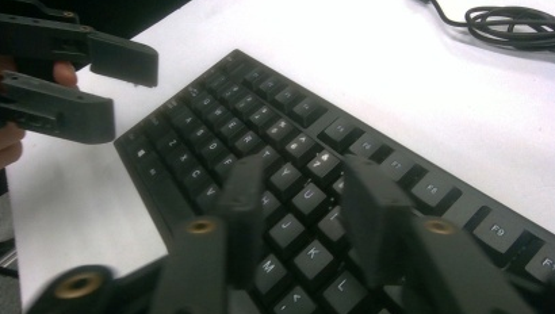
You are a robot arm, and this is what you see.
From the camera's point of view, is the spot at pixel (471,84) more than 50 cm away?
No
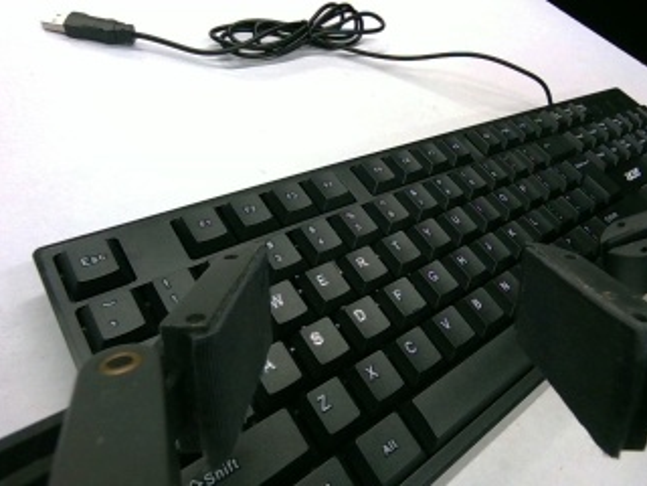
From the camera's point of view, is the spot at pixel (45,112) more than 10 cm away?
Yes
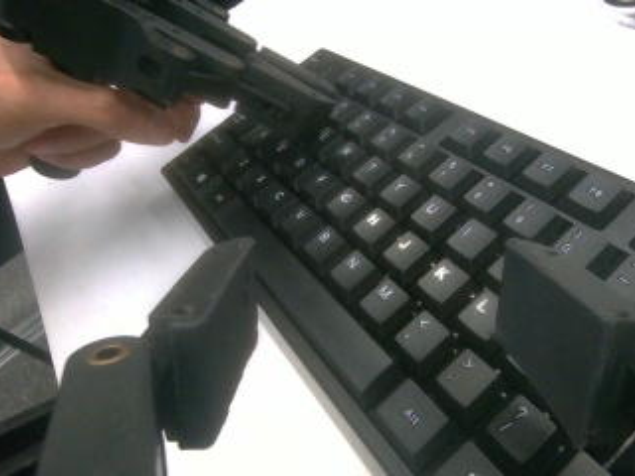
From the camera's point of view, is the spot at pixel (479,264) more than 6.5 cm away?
Yes
